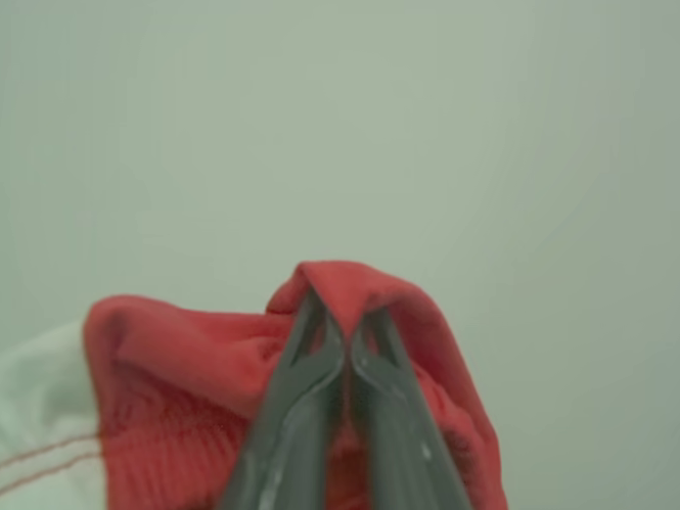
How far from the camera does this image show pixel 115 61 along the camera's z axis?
53.3 centimetres

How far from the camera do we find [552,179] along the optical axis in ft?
2.103

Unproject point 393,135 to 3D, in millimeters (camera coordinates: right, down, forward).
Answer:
(65, -143, 599)

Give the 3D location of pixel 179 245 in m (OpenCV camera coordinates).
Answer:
(-0.179, -0.010, 0.553)

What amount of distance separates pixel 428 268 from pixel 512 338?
0.489 ft

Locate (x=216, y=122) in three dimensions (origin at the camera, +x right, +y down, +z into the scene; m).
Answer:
(-0.137, -0.148, 0.556)

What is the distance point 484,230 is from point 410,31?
0.258 m

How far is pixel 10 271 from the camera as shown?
1.691 ft

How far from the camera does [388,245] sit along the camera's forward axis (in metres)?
0.605

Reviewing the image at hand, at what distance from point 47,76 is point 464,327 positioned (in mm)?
554

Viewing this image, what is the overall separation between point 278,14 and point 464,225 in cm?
33.3

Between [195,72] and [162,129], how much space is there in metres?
0.074

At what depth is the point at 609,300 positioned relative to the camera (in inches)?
25.58

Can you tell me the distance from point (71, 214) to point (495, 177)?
0.501 meters

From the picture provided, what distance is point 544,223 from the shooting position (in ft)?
2.113

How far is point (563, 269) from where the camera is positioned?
0.649m

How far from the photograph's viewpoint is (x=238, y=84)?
0.560 metres

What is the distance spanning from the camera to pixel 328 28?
1.898 feet
